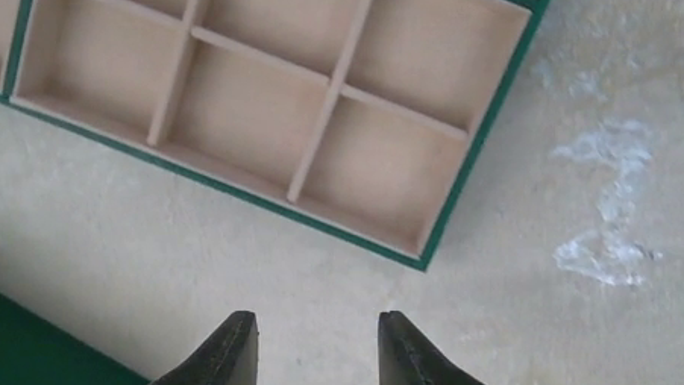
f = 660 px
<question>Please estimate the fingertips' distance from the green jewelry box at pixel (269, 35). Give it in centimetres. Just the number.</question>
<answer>11.6</answer>
